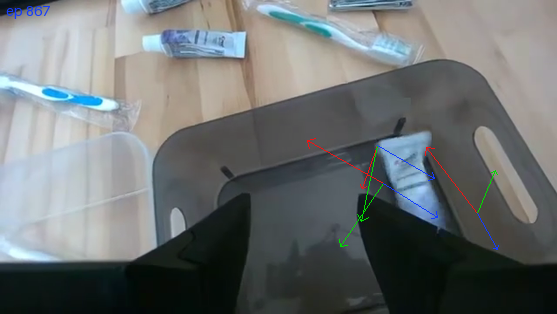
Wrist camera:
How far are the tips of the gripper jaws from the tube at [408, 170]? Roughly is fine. ~121 mm
